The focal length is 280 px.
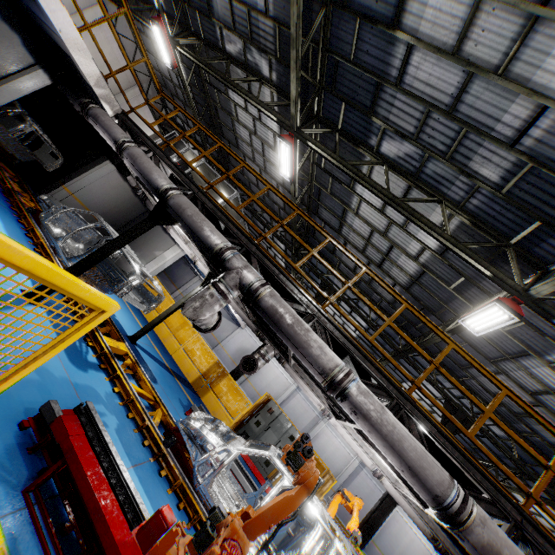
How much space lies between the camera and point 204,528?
3.22 metres

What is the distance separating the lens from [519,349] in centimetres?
873

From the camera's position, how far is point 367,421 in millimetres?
3938

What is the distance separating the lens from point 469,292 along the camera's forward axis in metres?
8.88

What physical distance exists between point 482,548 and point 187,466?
484 centimetres

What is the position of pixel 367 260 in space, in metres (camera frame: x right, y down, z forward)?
(4.01, -0.75, 12.38)

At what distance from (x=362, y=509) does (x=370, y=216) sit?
2481 cm

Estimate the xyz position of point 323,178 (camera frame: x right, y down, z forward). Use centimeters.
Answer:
(182, -397, 1110)

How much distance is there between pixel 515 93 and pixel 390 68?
267cm

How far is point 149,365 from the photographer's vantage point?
902cm

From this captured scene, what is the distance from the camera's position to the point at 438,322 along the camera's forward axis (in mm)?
11156

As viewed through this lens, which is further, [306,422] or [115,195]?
[306,422]

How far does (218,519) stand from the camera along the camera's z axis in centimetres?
346

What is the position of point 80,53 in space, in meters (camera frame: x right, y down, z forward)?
(-4.67, -5.30, 6.56)

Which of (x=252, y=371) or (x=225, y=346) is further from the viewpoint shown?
(x=225, y=346)

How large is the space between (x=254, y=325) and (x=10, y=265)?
27.9ft

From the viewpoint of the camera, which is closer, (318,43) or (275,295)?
(275,295)

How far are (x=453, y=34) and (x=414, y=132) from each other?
6.57 feet

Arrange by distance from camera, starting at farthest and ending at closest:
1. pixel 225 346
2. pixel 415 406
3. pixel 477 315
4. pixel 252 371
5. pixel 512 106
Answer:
pixel 225 346, pixel 252 371, pixel 477 315, pixel 512 106, pixel 415 406

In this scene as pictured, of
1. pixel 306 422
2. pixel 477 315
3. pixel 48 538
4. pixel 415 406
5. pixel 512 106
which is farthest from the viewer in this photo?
pixel 306 422

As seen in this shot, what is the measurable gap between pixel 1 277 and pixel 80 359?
2.10 metres

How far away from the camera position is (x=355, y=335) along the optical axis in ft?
64.8

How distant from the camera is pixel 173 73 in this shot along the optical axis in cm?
1580
